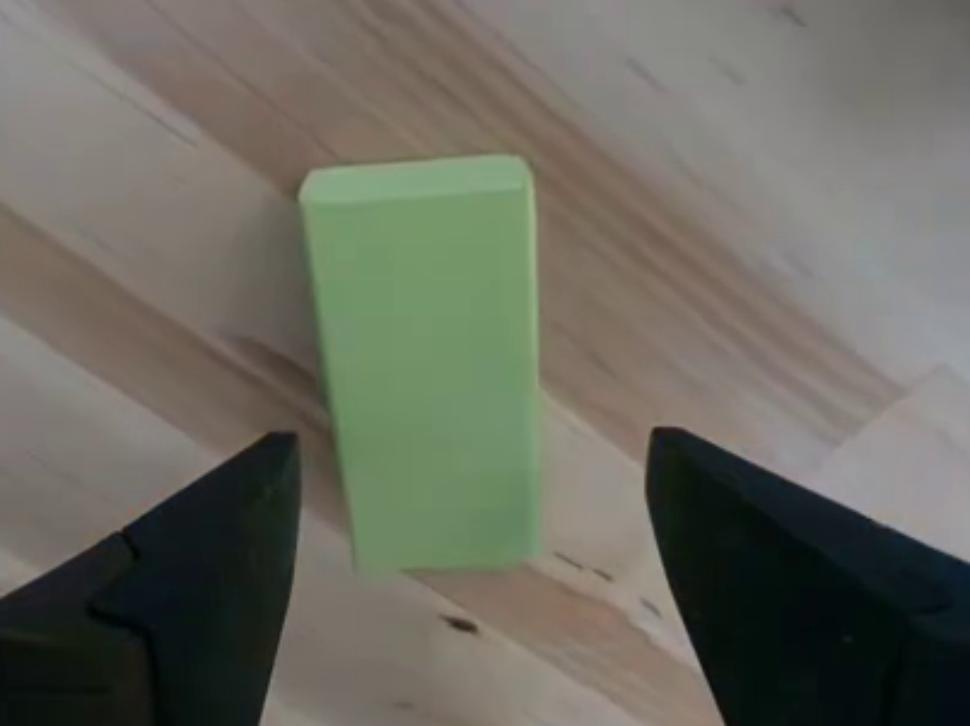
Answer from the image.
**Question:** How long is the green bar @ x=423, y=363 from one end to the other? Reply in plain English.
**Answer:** That's around 0.063 metres.

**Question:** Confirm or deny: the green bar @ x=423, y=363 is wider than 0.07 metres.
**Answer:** No.

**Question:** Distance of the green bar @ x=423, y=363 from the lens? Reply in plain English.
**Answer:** That's 0.109 metres.

